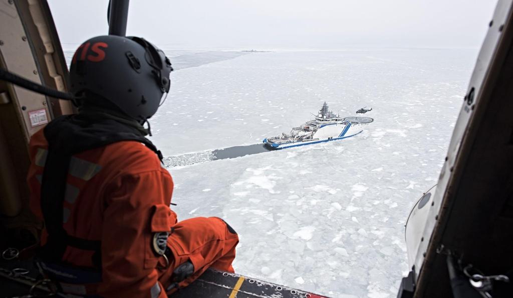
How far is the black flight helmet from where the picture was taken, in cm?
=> That's 95.0cm.
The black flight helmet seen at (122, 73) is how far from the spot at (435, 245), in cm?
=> That's roughly 91.3cm.
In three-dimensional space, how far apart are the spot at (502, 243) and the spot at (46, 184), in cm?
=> Best guess: 110.5cm.
